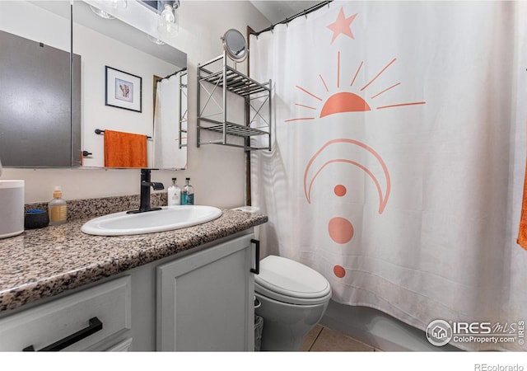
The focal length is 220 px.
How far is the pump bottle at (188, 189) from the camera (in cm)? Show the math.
Edge pixels: (187, 177), (187, 205)
True size ≈ 14.6 cm
Size in pixels = 205 − 177 = 28 px
Distance from the camera = focal length × true size / size in pixels = 220 × 14.6 / 28 = 114.7 cm
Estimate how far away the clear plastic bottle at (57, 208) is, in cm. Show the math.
Edge pixels: (56, 186), (58, 224)
True size ≈ 13.1 cm
Size in pixels = √((58 − 56)² + (224 − 186)²) = 38 px
Distance from the camera = focal length × true size / size in pixels = 220 × 13.1 / 38 = 75.8 cm
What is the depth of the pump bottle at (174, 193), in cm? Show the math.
Edge pixels: (174, 177), (173, 205)
True size ≈ 14.2 cm
Size in pixels = √((174 − 173)² + (205 − 177)²) = 28 px
Distance from the camera = focal length × true size / size in pixels = 220 × 14.2 / 28 = 111.6 cm
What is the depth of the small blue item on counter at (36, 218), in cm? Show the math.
Edge pixels: (24, 219), (49, 219)
True size ≈ 7.9 cm
Size in pixels = 49 − 24 = 25 px
Distance from the camera = focal length × true size / size in pixels = 220 × 7.9 / 25 = 69.5 cm
